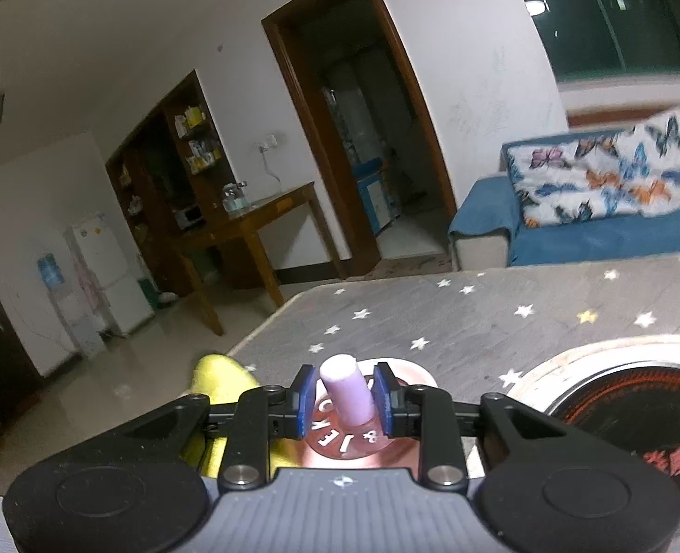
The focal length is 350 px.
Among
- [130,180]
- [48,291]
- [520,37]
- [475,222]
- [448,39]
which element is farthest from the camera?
[130,180]

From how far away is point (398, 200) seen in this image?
3.975m

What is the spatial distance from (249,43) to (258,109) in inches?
21.90

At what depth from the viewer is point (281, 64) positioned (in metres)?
2.111

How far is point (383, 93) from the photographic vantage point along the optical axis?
3.917 metres

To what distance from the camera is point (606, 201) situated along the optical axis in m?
1.223

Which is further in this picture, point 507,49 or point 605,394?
point 507,49

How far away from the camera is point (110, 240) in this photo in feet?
11.322

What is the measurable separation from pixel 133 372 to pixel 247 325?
1.147m

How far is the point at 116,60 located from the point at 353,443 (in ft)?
12.896

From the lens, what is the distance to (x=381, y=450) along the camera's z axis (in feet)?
0.376

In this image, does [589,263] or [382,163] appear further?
[382,163]

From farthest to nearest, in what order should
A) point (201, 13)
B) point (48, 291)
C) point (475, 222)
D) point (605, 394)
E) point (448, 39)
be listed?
point (48, 291)
point (201, 13)
point (448, 39)
point (475, 222)
point (605, 394)

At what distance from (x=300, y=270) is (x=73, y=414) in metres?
2.409

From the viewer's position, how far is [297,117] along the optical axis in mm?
2265

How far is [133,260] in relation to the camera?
4070mm

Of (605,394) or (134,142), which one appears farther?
(134,142)

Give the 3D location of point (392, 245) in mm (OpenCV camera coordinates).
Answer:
(459, -268, 3010)

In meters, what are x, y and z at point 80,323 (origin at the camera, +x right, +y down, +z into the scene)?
(-3.111, 0.529, 3.298)

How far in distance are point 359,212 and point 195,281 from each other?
1331mm

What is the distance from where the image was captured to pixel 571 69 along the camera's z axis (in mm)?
1756

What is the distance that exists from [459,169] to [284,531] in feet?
6.981

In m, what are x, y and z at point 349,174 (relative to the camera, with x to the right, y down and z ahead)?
(0.069, -0.762, 2.527)
